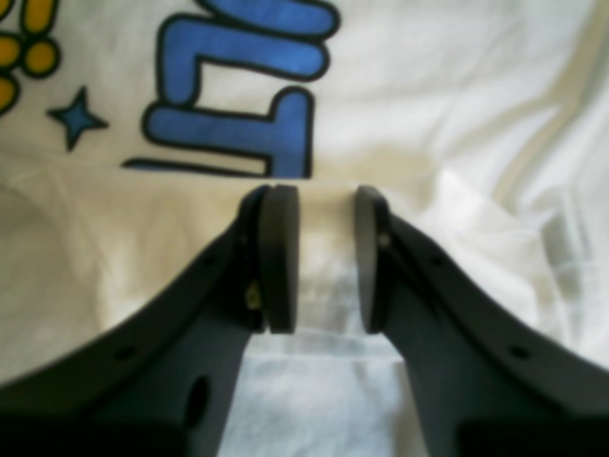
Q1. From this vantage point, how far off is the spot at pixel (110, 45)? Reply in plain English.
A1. Estimated at 15.2 centimetres.

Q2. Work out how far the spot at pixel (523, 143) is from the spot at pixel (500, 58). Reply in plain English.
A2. Close to 3.7 centimetres.

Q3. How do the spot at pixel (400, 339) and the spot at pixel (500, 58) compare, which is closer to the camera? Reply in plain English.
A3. The spot at pixel (400, 339), by the look of it.

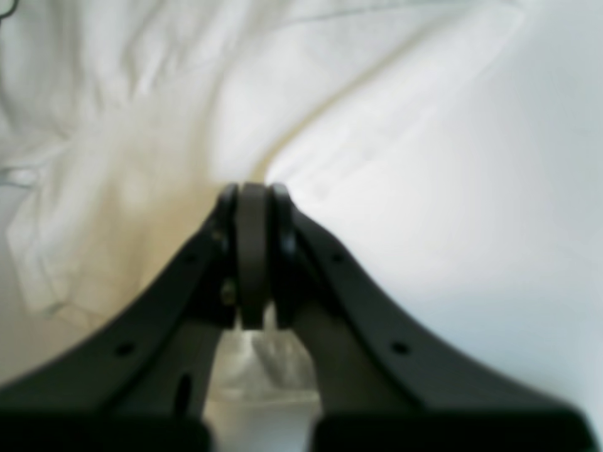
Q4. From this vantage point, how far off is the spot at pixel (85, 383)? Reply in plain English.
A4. Estimated at 4.9 centimetres.

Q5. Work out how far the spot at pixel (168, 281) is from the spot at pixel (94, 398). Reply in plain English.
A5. Close to 3.1 centimetres.

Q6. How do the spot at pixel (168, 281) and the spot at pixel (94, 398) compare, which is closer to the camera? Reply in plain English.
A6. The spot at pixel (94, 398), by the look of it.

